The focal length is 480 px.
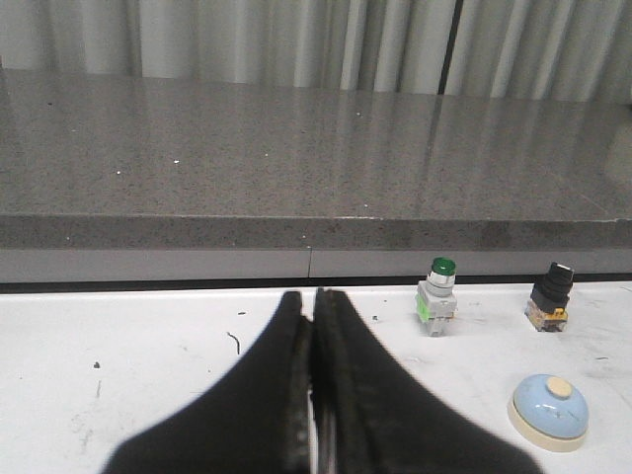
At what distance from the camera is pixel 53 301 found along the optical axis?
513 millimetres

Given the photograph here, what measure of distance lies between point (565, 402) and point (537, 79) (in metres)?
0.991

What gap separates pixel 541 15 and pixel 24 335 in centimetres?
119.4

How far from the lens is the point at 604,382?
0.474 m

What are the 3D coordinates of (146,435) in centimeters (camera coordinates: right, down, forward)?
(-2.1, 2.7, 6.0)

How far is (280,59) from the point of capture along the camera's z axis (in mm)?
1104

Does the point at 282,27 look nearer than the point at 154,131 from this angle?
No

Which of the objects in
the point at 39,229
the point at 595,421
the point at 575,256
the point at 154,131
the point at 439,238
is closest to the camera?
the point at 595,421

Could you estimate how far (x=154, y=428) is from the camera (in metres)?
0.062

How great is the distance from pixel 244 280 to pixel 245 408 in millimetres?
513

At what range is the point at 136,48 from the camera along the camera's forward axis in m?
1.065

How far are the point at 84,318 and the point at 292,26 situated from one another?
0.784 m

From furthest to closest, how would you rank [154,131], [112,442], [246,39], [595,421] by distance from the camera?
[246,39], [154,131], [595,421], [112,442]

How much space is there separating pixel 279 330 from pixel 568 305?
581 millimetres

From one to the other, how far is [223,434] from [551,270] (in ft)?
1.749

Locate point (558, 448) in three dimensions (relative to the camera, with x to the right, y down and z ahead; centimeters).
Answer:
(19.7, 19.1, 39.8)

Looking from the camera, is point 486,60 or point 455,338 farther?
point 486,60

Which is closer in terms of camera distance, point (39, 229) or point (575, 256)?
point (39, 229)

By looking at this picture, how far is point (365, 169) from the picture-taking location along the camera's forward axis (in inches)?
26.33

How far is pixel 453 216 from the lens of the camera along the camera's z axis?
0.558m

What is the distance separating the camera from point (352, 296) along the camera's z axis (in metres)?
0.565

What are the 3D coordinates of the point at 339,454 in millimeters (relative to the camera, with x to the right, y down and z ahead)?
(3, 36, 74)

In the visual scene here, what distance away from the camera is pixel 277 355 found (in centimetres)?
8.7
